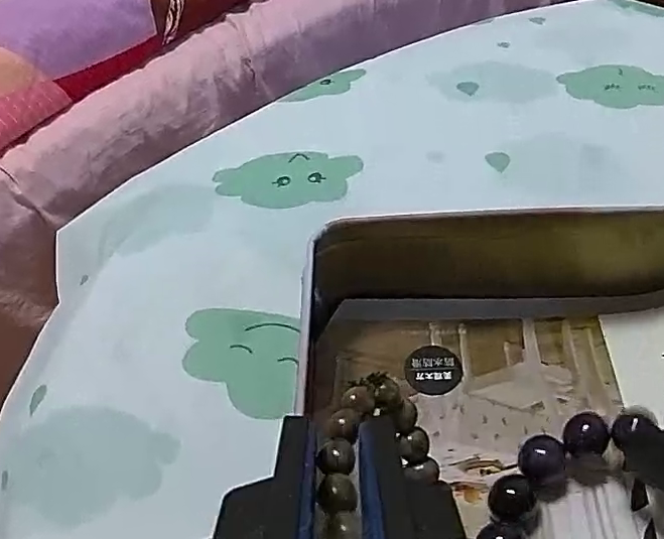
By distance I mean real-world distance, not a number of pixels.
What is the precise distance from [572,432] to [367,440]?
8.6 cm

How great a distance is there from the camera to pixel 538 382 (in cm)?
19.0

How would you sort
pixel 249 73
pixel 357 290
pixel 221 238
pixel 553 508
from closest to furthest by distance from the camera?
pixel 553 508 < pixel 357 290 < pixel 221 238 < pixel 249 73

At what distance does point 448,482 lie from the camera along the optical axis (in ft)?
0.551

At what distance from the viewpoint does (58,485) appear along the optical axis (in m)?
0.176

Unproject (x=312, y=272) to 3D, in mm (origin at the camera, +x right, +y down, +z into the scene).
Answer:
(-5, 1, 176)

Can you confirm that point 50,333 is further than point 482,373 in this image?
Yes

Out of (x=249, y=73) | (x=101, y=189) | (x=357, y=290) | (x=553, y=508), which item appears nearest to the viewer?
(x=553, y=508)

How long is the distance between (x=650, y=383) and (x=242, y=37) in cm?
75.3

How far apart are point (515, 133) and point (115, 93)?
572mm

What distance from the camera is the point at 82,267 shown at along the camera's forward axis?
282 millimetres

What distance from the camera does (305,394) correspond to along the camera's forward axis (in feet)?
0.476

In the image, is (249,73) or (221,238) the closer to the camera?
(221,238)

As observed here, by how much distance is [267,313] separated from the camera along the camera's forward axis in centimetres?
22.0

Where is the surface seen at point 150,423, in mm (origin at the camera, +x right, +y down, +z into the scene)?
(-59, 50, 191)

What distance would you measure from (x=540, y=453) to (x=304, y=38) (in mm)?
793

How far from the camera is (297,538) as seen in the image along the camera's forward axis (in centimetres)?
8.3

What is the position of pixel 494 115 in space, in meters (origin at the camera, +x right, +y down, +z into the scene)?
(0.081, -0.077, 0.296)

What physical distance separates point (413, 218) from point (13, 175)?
586 millimetres

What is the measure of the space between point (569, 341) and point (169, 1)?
2.445ft

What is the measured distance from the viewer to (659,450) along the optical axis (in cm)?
13.2

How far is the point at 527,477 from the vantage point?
0.160 metres

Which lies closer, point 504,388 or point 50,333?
point 504,388
